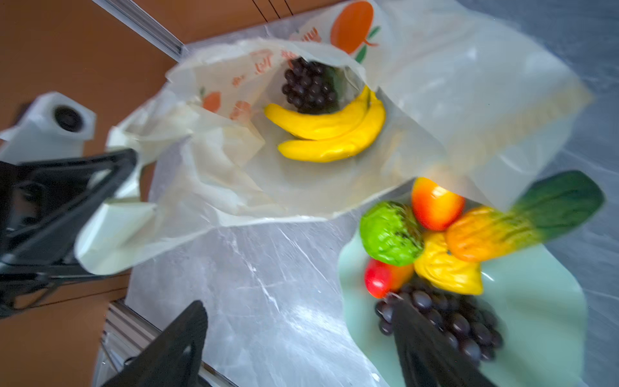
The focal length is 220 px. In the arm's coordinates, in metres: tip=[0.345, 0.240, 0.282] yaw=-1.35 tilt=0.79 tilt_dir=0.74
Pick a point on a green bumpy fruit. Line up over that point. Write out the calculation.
Green bumpy fruit: pixel (390, 231)
Spot straight below the gripper: (374, 260)
Gap right in the image ≈ 0.026 m
Gap up in the image ≈ 0.034 m
Image right, in the arm's axes = (cos(yaw), sin(yaw)) = (cos(-1.35), sin(-1.35)) = (0.219, -0.976)
Image up, in the arm's axes = (-sin(yaw), cos(yaw)) = (0.976, 0.219)
Move = gap right * image right + gap up * image up = 0.026 * (0.219, -0.976) + 0.034 * (0.976, 0.219) = (0.039, -0.018) m
Goal = tip + move = (0.345, 0.240) + (0.039, -0.018) = (0.384, 0.222) m
Length of the move = sqrt(0.039^2 + (-0.018)^2) = 0.043 m
Lined up already (within 0.02 m)? 0.043 >= 0.02, so no
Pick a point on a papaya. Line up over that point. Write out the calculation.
Papaya: pixel (482, 242)
Spot straight below the gripper: (374, 260)
Gap right in the image ≈ 0.104 m
Gap up in the image ≈ 0.024 m
Image right, in the arm's axes = (cos(yaw), sin(yaw)) = (cos(-1.35), sin(-1.35)) = (0.219, -0.976)
Image up, in the arm's axes = (-sin(yaw), cos(yaw)) = (0.976, 0.219)
Move = gap right * image right + gap up * image up = 0.104 * (0.219, -0.976) + 0.024 * (0.976, 0.219) = (0.046, -0.096) m
Goal = tip + move = (0.345, 0.240) + (0.046, -0.096) = (0.391, 0.144) m
Length of the move = sqrt(0.046^2 + (-0.096)^2) = 0.106 m
Lined up already (within 0.02 m)? 0.106 >= 0.02, so no
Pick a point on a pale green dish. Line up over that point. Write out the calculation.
Pale green dish: pixel (534, 294)
Spot straight below the gripper: (374, 260)
Gap right in the image ≈ 0.155 m
Gap up in the image ≈ -0.027 m
Image right, in the arm's axes = (cos(yaw), sin(yaw)) = (cos(-1.35), sin(-1.35)) = (0.219, -0.976)
Image up, in the arm's axes = (-sin(yaw), cos(yaw)) = (0.976, 0.219)
Move = gap right * image right + gap up * image up = 0.155 * (0.219, -0.976) + (-0.027) * (0.976, 0.219) = (0.008, -0.157) m
Goal = tip + move = (0.345, 0.240) + (0.008, -0.157) = (0.353, 0.083) m
Length of the move = sqrt(0.008^2 + (-0.157)^2) = 0.157 m
Lined up already (within 0.02 m)? 0.157 >= 0.02, so no
